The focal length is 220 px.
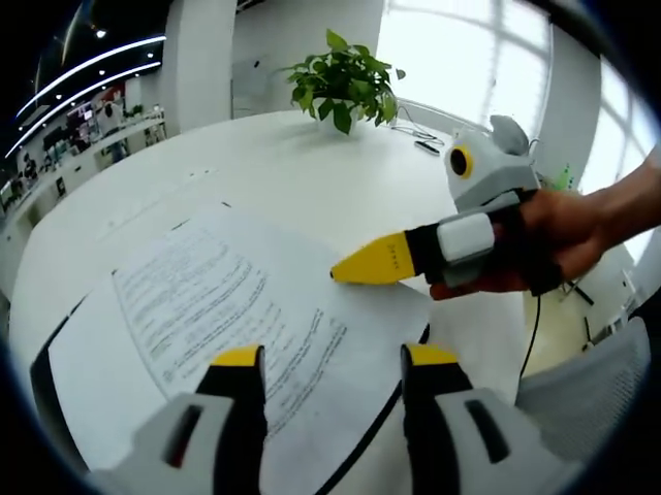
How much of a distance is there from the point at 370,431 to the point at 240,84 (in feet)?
12.074

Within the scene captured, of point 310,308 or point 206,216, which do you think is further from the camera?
point 206,216

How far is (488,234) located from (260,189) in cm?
32.6

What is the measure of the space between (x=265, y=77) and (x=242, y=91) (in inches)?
19.52

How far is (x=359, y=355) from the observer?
14.7 centimetres

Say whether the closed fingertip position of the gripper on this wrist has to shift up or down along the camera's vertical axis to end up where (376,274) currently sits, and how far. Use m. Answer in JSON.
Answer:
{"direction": "up", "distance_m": 0.042}

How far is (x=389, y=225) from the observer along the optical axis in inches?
11.78

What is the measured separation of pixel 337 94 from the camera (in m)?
0.532

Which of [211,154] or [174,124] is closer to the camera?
[211,154]

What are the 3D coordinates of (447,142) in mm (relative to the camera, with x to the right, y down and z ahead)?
(657, -599, 1018)

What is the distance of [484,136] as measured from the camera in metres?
0.126

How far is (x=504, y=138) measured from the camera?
11.3 cm

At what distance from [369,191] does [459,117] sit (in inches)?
80.51

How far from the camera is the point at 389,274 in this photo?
0.120 m

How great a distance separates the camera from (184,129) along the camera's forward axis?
1816mm

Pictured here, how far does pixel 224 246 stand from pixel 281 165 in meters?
0.259

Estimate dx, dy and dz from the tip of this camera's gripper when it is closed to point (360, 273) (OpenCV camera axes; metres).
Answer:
(0.013, -0.043, 0.011)

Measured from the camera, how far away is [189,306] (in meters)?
0.158

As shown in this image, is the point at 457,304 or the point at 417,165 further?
the point at 417,165

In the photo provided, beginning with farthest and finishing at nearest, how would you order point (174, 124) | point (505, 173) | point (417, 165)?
point (174, 124), point (417, 165), point (505, 173)

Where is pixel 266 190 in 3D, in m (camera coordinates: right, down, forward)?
(-0.108, -0.093, 0.336)

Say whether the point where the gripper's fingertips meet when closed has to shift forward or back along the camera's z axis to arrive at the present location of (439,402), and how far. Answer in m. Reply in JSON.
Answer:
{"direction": "back", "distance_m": 0.065}

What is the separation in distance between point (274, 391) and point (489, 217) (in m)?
0.180

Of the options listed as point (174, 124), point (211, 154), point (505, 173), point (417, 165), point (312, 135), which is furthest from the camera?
point (174, 124)

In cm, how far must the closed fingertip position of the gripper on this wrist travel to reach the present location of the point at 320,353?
4.0

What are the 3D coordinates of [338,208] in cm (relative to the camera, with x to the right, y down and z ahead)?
(0.7, -5.6, 31.3)

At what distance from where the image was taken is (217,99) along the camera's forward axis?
1971mm
